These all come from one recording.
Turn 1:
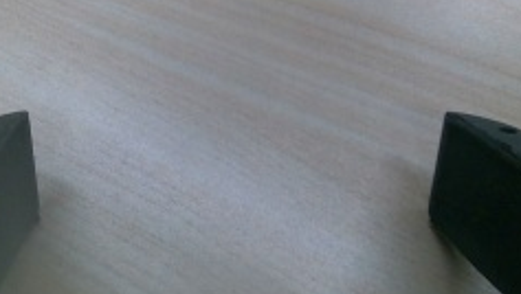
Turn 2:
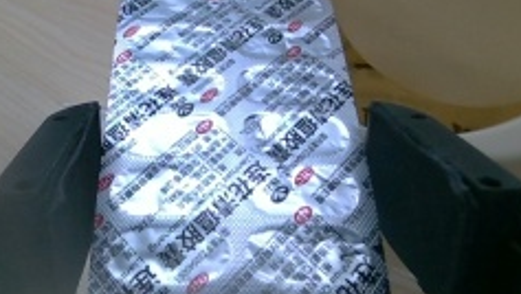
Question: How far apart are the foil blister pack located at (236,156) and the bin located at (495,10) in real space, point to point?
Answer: Roughly 87 mm

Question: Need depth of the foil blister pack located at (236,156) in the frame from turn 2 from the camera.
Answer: Roughly 93 mm

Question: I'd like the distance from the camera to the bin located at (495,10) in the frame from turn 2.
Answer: Roughly 133 mm

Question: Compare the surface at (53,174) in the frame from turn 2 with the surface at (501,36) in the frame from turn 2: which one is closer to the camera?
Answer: The surface at (53,174) in the frame from turn 2

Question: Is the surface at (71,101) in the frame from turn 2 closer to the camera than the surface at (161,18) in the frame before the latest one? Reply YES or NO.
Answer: NO

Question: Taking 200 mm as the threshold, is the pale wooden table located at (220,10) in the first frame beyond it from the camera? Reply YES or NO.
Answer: NO

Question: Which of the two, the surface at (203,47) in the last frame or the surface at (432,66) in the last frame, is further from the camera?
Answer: The surface at (432,66) in the last frame

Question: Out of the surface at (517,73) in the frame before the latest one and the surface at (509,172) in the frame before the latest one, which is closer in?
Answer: The surface at (509,172) in the frame before the latest one

